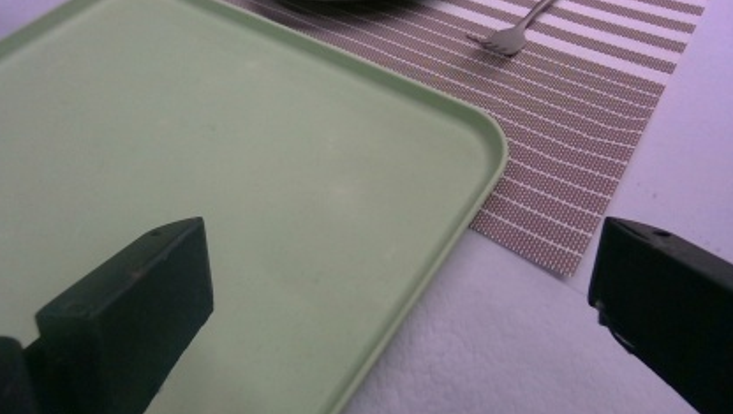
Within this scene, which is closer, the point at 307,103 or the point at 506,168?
the point at 506,168

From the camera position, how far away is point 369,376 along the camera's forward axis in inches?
6.46

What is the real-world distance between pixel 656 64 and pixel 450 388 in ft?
0.781

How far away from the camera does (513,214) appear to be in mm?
197

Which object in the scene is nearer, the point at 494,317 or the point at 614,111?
the point at 494,317

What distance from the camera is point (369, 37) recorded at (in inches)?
10.97

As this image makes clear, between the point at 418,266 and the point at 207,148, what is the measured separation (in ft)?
0.485

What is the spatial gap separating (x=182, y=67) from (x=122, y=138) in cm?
6.9

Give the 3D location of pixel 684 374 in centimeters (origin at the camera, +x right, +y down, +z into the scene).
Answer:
(5.8, 3.1, 7.0)

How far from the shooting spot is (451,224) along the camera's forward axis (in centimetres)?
19.4

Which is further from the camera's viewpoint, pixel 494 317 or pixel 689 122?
pixel 689 122

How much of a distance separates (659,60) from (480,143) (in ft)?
0.454

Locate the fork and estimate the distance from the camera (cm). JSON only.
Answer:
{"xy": [510, 32], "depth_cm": 26.6}

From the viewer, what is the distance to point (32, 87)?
28.1cm

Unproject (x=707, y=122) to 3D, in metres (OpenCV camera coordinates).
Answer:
(0.193, -0.048, 0.216)

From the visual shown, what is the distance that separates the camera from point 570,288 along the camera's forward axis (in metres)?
0.177

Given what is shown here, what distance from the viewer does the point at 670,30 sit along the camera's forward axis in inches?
10.09

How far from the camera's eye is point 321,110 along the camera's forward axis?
9.53 inches
